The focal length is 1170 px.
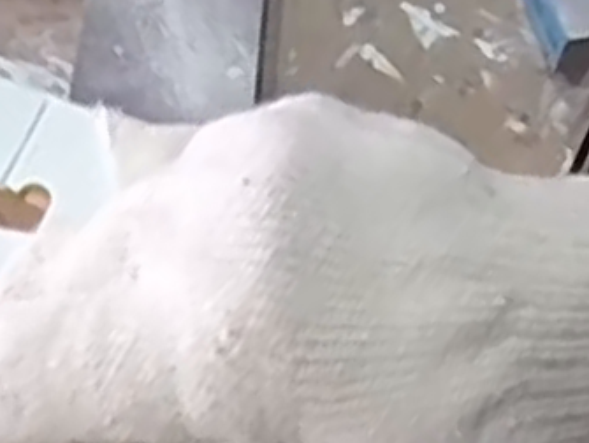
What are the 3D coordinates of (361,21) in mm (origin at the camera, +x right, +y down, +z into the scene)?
(28, -82, 485)

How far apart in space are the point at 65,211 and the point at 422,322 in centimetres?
11.2

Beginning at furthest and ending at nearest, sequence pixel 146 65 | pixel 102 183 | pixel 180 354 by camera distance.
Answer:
pixel 146 65 > pixel 102 183 > pixel 180 354

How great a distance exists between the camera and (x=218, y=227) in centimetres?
18.9

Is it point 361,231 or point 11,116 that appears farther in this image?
point 11,116

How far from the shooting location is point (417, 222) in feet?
0.643

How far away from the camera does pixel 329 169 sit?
0.648 ft

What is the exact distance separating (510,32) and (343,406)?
1.092 ft

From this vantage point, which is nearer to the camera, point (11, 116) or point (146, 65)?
point (11, 116)

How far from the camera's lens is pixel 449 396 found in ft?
0.609

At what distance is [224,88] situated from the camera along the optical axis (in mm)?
441

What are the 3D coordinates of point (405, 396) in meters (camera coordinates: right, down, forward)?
(0.018, 0.028, 0.184)

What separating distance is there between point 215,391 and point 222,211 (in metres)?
0.030

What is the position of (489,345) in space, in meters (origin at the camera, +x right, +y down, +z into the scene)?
(0.032, 0.020, 0.190)

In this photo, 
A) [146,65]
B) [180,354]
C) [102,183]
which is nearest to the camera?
[180,354]

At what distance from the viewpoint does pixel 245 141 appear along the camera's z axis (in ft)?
0.674

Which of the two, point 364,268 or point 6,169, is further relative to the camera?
point 6,169

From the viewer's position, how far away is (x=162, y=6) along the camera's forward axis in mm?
459

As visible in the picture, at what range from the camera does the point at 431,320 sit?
7.33 inches

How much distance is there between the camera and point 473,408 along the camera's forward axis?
0.189m

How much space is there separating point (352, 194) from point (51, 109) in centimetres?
11.2

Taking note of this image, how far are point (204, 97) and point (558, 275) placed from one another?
0.844 feet

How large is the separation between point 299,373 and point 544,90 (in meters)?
0.319
